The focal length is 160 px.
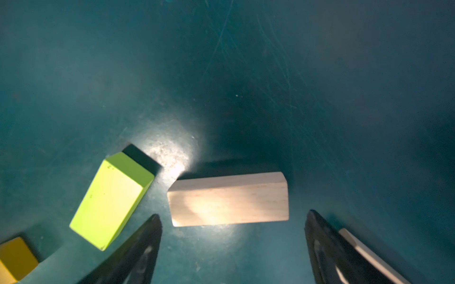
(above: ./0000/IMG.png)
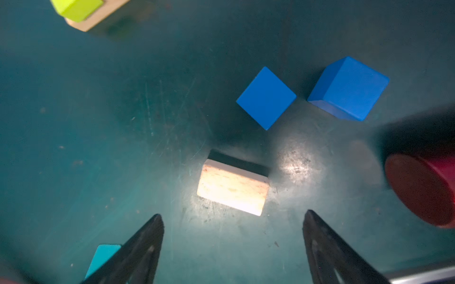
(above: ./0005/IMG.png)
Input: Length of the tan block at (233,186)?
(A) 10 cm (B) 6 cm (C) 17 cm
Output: (B)
